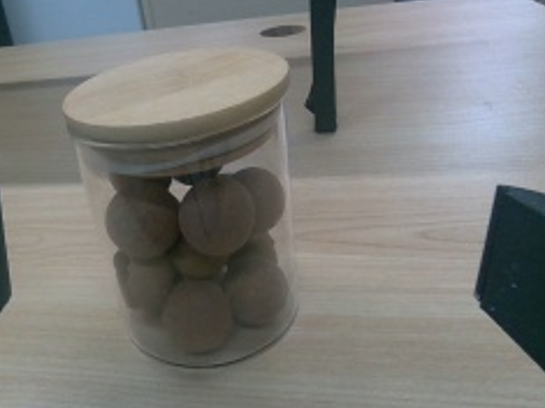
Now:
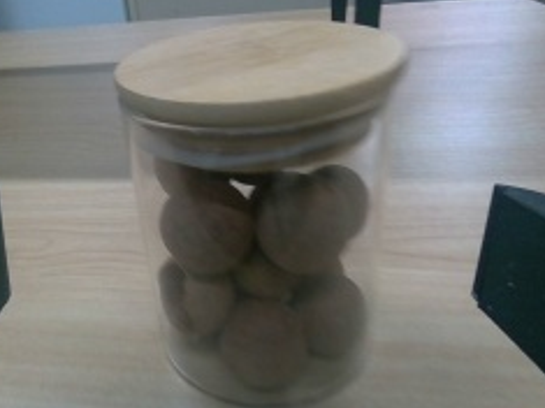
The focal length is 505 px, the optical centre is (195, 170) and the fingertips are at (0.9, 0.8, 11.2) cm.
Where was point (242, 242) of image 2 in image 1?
[167, 232]
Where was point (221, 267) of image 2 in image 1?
[152, 253]
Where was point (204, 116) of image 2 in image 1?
[118, 136]
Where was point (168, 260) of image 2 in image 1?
[118, 249]
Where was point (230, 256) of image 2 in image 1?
[156, 243]
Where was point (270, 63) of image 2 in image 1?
[179, 90]
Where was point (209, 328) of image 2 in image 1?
[151, 303]
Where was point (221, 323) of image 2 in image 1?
[160, 299]
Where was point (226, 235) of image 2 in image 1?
[150, 226]
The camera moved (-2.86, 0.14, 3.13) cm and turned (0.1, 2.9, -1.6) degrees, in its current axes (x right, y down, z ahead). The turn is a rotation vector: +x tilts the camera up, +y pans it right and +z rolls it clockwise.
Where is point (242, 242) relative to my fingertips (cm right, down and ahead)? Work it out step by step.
In image 1: (167, 232)
Lens distortion: small
Corrected for the turn = (167, 232) rotated by (-0.1, -2.9, 1.6) degrees = (140, 232)
Disparity in x = 140 - 242 = -102 px
Pixels from centre = 140 - 195 = -55 px
Depth = (focal length * move right - pixels from centre * move ahead) / disparity = (505 * (-2.86) - (-55) * 3.13) / (-102) = (-1444.3 - (-172.15)) / (-102) = -1272.15 / (-102) = 12.5 cm
Right of the camera = (x - centre x) * depth / focal length = (242 - 195) * 12.5 / 505 = 1.2 cm
Down from the camera = (y - centre y) * depth / focal length = (242 - 170) * 12.5 / 505 = 1.8 cm
From the fingertips = (right, down, depth) - fingertips = (1.2, 1.8, 12.5) - (0.9, 0.8, 11.2) = (0.3, 1.0, 1.3) cm
Between the fingers? maybe
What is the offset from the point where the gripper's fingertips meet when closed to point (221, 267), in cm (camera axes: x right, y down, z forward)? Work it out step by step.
In image 1: (152, 253)
Lens distortion: small
Corrected for the turn = (152, 253) rotated by (-0.1, -2.9, 1.6) degrees = (124, 253)
Disparity in x = 124 - 221 = -97 px
Pixels from centre = 124 - 195 = -71 px
Depth = (focal length * move right - pixels from centre * move ahead) / disparity = (505 * (-2.86) - (-71) * 3.13) / (-97) = (-1444.3 - (-222.23)) / (-97) = -1222.07 / (-97) = 12.6 cm
Right of the camera = (x - centre x) * depth / focal length = (221 - 195) * 12.6 / 505 = 0.6 cm
Down from the camera = (y - centre y) * depth / focal length = (267 - 170) * 12.6 / 505 = 2.4 cm
From the fingertips = (right, down, depth) - fingertips = (0.6, 2.4, 12.6) - (0.9, 0.8, 11.2) = (-0.3, 1.6, 1.4) cm
Between the fingers? no
